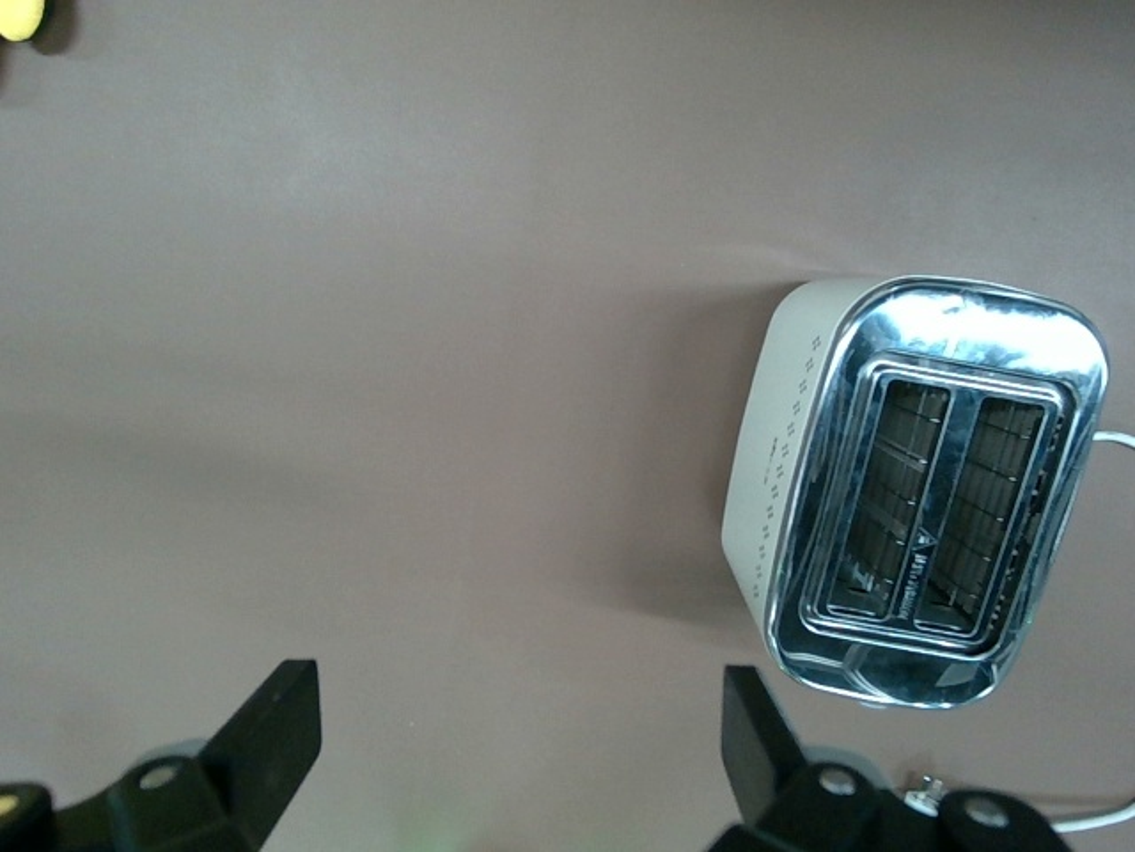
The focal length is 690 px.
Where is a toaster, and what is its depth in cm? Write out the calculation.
Pixel: (919, 421)
Edge pixels: (841, 693), (959, 280)
Size in the image = √((959 - 841)² + (693 - 280)²) = 430 px
Actual size ≈ 24.3 cm
Distance from the camera = focal length × actual size / size in the image = 690 × 24.3 / 430 = 39.0 cm
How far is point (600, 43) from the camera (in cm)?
50.6
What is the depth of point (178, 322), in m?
0.559
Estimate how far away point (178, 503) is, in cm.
59.0
